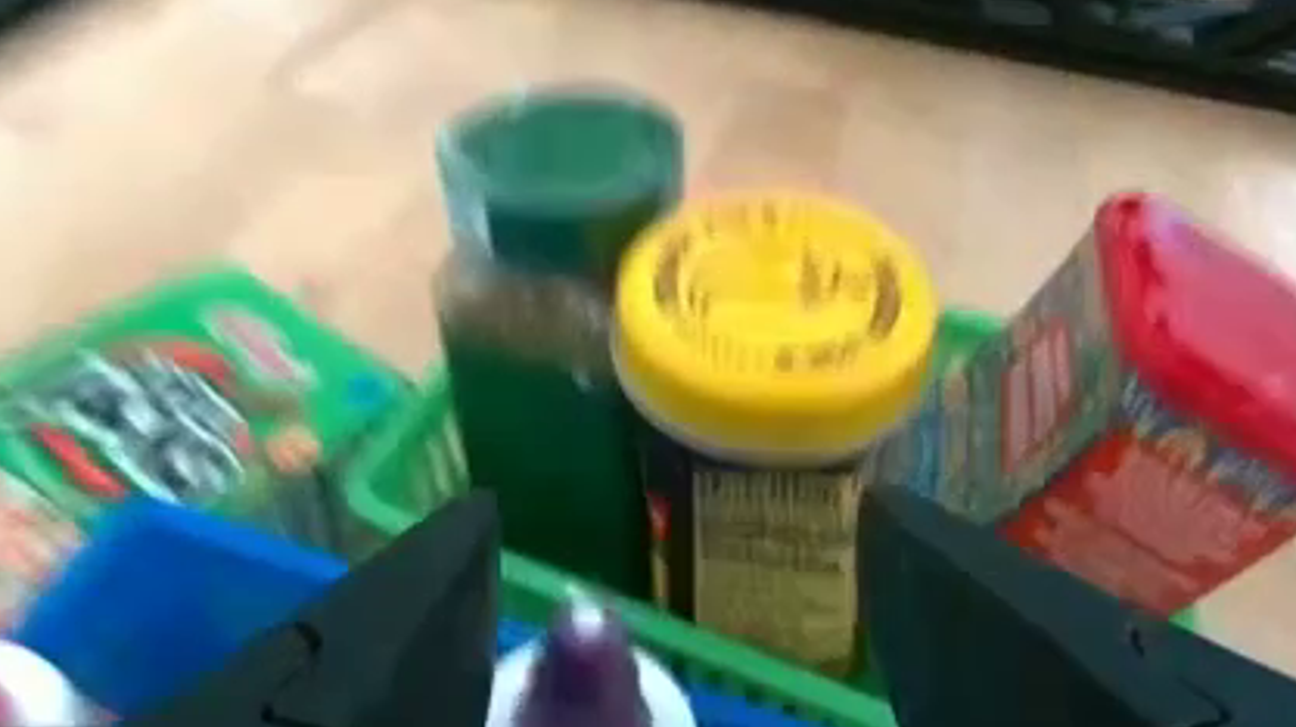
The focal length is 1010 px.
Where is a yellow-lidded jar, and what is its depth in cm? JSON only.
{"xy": [775, 411], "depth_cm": 13.8}
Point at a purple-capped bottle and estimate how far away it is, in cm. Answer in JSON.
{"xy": [579, 722], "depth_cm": 10.1}
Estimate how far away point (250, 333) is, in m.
0.235
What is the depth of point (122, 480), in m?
0.200
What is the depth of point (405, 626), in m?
0.072
